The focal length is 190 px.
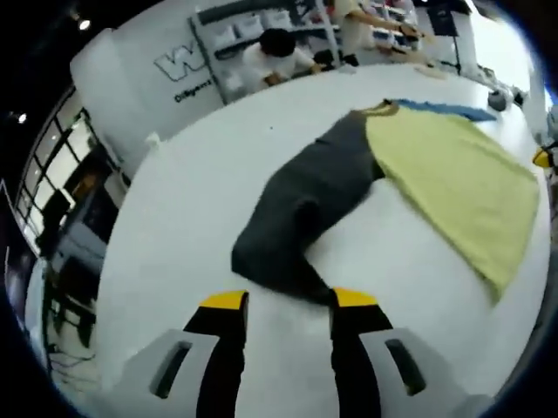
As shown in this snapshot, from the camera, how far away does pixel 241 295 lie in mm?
93

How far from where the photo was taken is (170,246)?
0.227 meters

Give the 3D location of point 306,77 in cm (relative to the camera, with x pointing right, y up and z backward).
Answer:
(13.5, 76.6, -87.4)

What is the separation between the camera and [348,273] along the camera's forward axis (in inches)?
5.75

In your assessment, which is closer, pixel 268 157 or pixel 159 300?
pixel 159 300

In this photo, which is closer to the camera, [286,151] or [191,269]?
[191,269]

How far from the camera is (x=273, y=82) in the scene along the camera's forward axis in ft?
3.394

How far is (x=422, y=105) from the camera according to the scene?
319 mm

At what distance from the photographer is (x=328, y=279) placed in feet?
0.485

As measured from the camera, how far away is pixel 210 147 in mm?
433

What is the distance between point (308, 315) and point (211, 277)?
10.8 cm

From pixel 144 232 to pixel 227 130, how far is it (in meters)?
0.364

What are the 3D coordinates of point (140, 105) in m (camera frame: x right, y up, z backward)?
(-1.747, 1.267, -1.502)

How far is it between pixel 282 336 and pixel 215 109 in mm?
2658

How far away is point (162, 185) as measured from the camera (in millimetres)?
376

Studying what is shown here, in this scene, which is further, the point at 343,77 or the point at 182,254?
the point at 343,77

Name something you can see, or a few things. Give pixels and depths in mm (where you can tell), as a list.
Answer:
- white table (174, 209): 288 mm
- dark grey sleeve (296, 218)

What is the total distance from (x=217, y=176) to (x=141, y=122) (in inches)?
92.30
